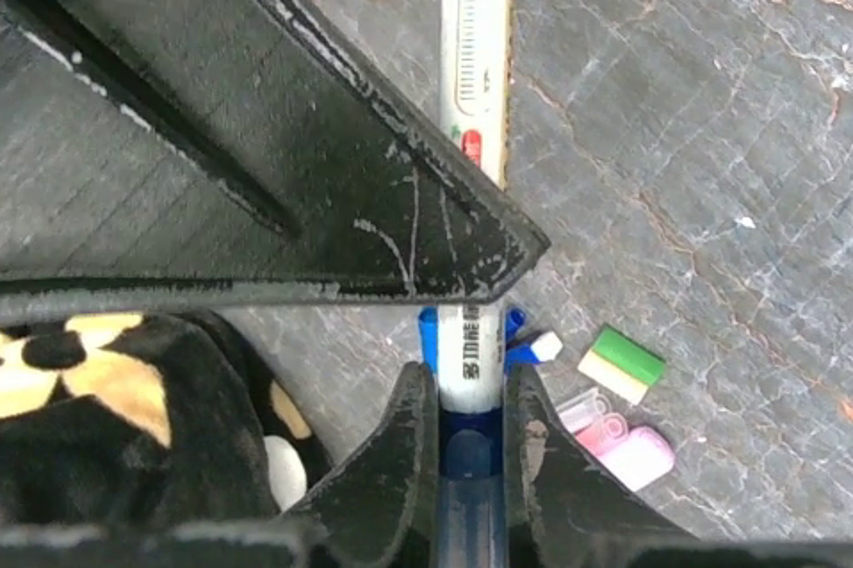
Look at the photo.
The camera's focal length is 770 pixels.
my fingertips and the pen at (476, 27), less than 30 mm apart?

No.

